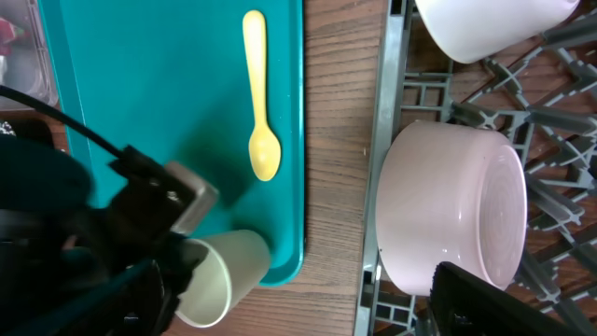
Right now, the white bowl at (451,210) is 9.6 cm from the gripper tips.
The left/right gap between the gripper fingers and the spoon measures 3.3 cm to the left.
The z-distance from the camera to the spoon is 30.0 cm.
